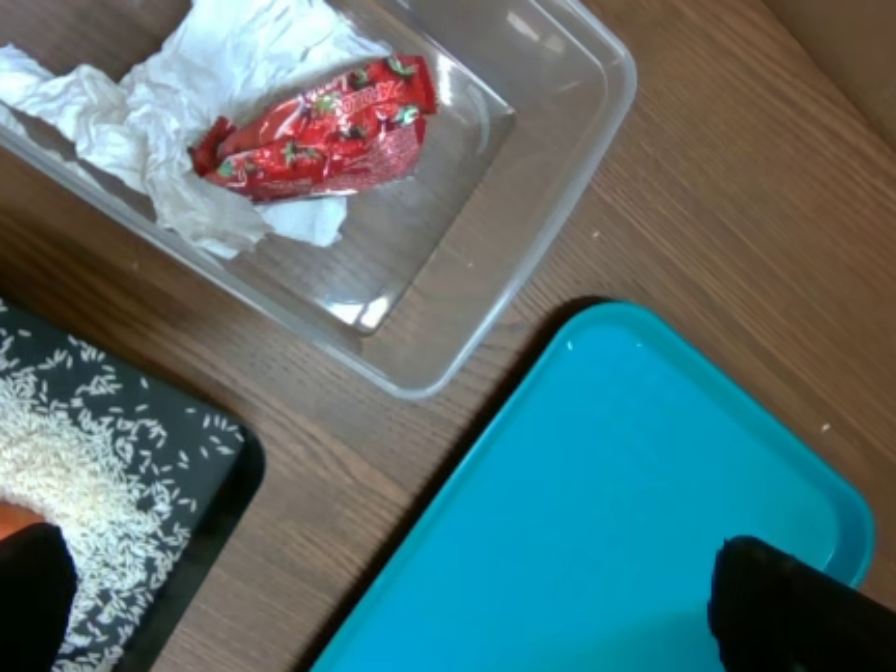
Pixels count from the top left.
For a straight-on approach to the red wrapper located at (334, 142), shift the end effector 0.028 m to the left and 0.011 m up.
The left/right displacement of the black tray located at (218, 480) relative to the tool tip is 0.097 m to the left.
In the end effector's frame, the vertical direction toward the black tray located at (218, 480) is down.
